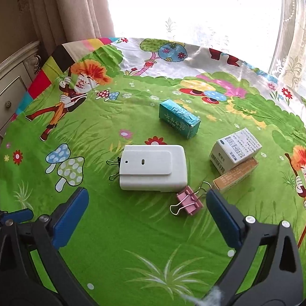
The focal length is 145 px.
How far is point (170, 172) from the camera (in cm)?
16.8
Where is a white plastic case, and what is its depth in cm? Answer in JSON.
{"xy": [154, 170], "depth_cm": 17.0}
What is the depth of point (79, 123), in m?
0.269
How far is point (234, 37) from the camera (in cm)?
30.2
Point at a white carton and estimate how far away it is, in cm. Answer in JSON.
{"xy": [235, 150], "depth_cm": 16.0}
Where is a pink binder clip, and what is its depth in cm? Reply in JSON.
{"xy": [189, 203], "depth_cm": 14.9}
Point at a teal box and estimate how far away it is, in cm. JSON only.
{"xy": [178, 118], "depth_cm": 21.6}
